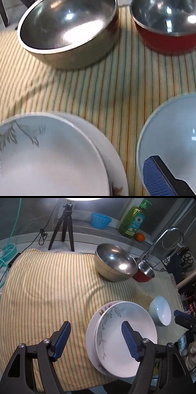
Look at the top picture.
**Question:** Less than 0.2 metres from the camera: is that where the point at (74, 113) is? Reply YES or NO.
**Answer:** NO

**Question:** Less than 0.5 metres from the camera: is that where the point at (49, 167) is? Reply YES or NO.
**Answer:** YES

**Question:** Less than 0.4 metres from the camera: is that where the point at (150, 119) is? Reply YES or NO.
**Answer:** YES

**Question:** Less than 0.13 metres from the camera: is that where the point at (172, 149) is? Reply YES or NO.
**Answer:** NO

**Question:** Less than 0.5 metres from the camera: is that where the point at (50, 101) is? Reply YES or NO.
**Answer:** YES

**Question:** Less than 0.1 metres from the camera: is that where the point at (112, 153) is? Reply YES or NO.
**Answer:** NO

